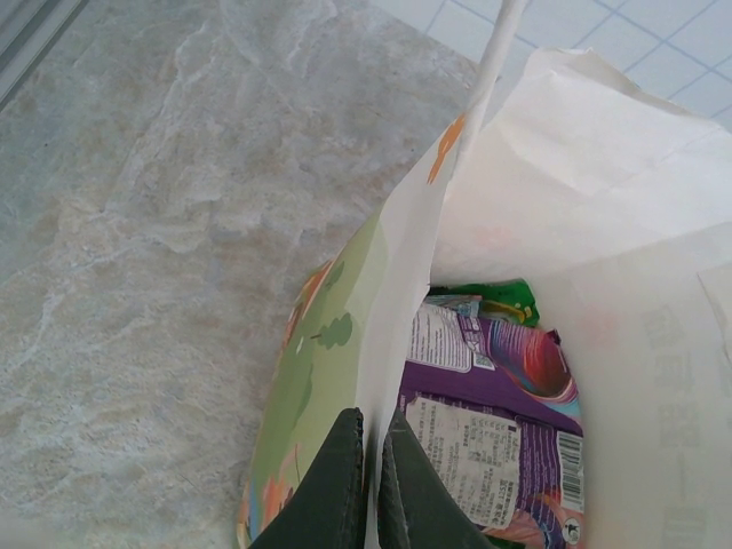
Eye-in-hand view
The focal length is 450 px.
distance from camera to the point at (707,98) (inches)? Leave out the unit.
20.0

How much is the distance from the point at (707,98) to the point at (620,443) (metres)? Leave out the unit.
0.484

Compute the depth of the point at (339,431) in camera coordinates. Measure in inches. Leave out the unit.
3.1

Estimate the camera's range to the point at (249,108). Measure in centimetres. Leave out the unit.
38.9

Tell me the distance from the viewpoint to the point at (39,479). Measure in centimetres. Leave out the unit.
26.2

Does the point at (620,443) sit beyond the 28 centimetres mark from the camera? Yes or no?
no

